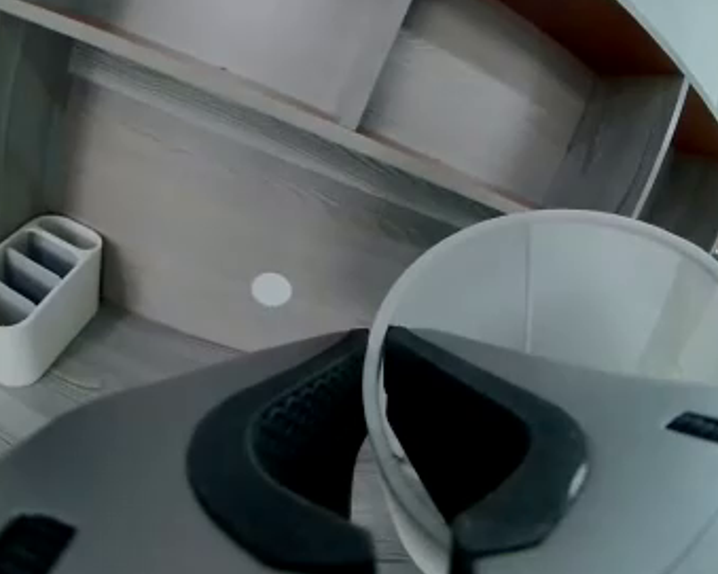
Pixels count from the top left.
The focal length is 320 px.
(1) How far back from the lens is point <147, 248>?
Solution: 35.8 centimetres
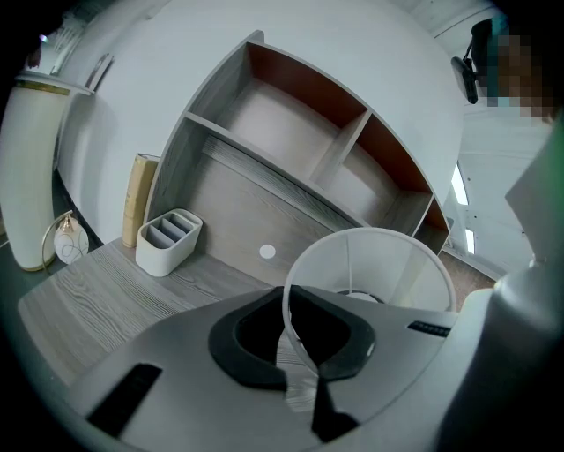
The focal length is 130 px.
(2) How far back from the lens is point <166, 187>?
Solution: 25.2 centimetres
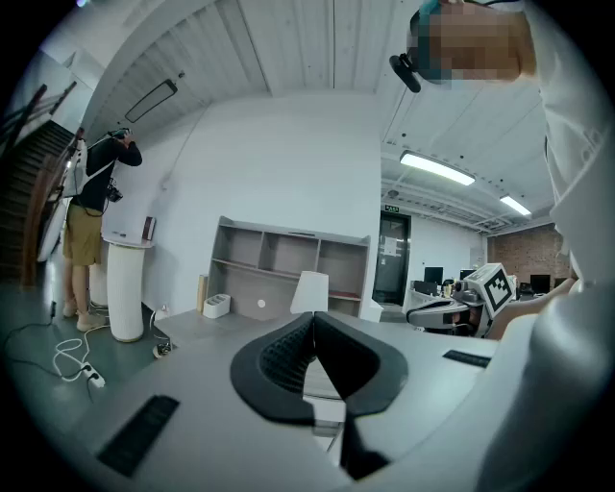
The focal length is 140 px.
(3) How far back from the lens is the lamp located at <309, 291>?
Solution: 57.5 centimetres
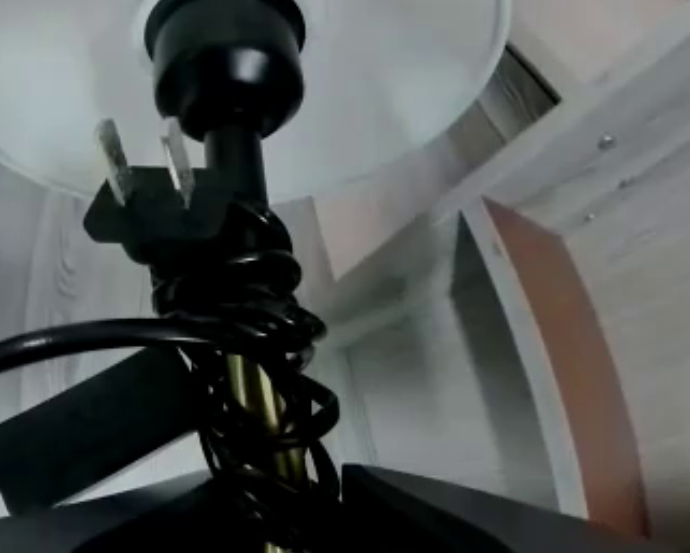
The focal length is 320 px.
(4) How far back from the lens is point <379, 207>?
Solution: 39.3 centimetres
